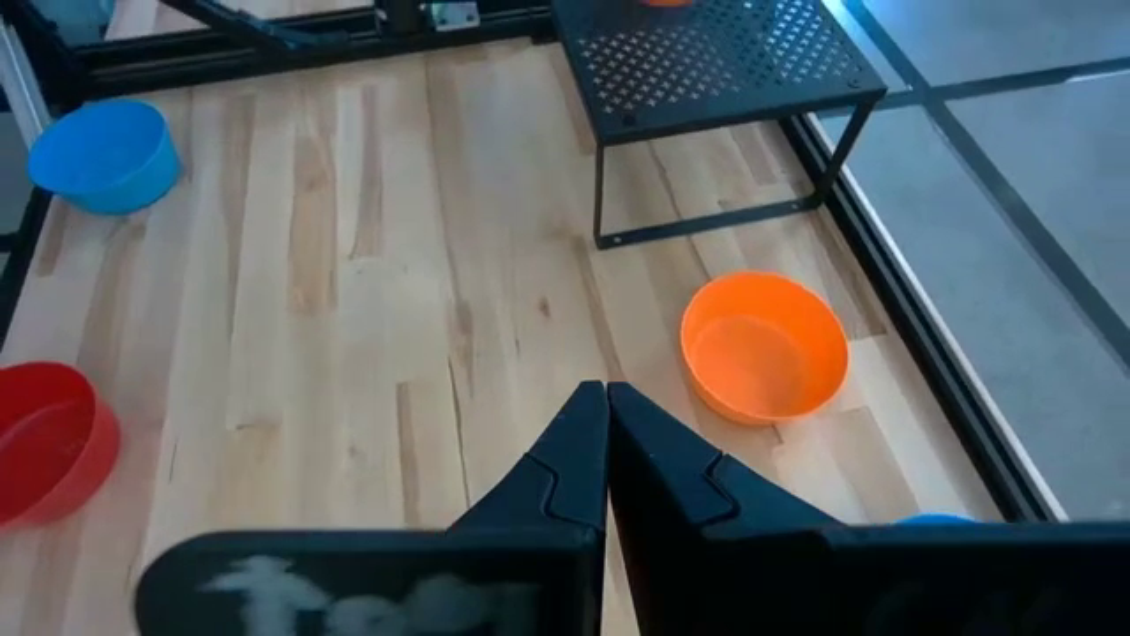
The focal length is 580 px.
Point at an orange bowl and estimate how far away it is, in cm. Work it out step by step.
Location: (763, 341)
Opposite edges: (688, 370), (837, 321)
Size in the image = sqrt((837 - 688)^2 + (370 - 321)^2) = 157 px
Physical size ≈ 11.4 cm
Distance = focal length * physical size / size in the image = 580 * 11.4 / 157 = 42.1 cm
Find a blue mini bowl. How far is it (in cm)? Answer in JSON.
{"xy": [103, 159], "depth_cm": 55.7}
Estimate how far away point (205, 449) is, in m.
0.42
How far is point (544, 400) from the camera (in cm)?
44.2
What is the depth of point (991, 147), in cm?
172.5
